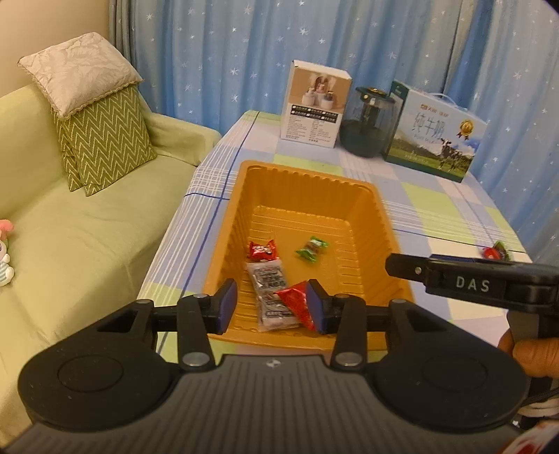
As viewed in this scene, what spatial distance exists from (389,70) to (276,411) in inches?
38.23

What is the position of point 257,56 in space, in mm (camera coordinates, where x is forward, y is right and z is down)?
(840, -57, -619)

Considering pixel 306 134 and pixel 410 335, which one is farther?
pixel 306 134

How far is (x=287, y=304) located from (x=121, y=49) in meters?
1.415

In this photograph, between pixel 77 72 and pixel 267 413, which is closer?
pixel 267 413

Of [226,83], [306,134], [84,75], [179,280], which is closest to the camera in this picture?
[179,280]

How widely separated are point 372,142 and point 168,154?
0.884m

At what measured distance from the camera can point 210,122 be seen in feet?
3.711

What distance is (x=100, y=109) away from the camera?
2.514 feet

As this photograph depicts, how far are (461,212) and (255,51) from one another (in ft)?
2.846

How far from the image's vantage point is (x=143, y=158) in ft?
3.269

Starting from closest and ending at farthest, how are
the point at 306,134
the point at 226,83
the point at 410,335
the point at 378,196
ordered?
the point at 410,335 → the point at 378,196 → the point at 306,134 → the point at 226,83

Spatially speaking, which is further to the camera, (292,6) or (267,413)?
(292,6)

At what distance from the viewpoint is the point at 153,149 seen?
105.2 cm

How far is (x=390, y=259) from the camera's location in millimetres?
216

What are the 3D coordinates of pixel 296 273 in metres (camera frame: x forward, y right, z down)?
(0.324, 0.030, 0.067)

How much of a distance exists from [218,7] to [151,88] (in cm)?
54.6

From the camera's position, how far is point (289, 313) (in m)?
0.258

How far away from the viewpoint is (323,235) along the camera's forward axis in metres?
0.383

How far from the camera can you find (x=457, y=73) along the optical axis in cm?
60.9

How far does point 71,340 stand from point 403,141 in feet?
2.248

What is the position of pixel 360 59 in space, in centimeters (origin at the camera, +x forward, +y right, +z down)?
(71.4, 29.2, -54.0)

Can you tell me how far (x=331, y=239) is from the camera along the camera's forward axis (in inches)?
14.91
